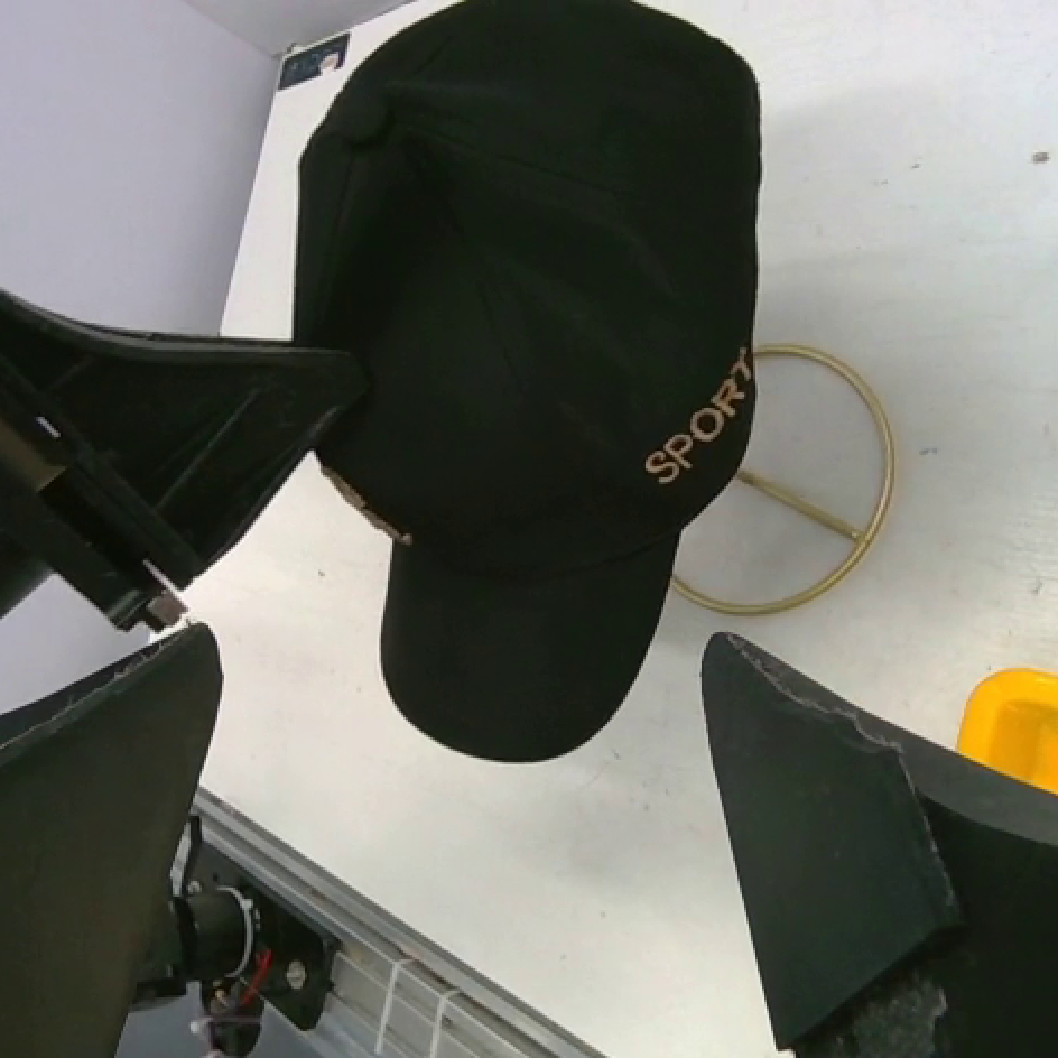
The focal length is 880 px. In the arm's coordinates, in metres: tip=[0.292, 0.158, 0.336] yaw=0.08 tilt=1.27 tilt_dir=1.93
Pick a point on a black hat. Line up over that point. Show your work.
Black hat: pixel (532, 178)
Spot straight below the gripper: (970, 739)
Offset right in the picture: about -0.025 m
Offset up in the picture: about 0.138 m
Picture right, in the arm's axes = (cos(yaw), sin(yaw)) = (cos(0.08), sin(0.08)) = (0.997, 0.080)
Picture up, in the arm's axes = (-sin(yaw), cos(yaw)) = (-0.080, 0.997)
Move = offset right * picture right + offset up * picture up = -0.025 * (0.997, 0.080) + 0.138 * (-0.080, 0.997) = (-0.036, 0.136) m
New position = tip + move = (0.292, 0.158) + (-0.036, 0.136) = (0.256, 0.294) m
Distance to move = sqrt((-0.036)^2 + 0.136^2) = 0.141 m
Lined up already (within 0.02 m)? 0.141 >= 0.02, so no
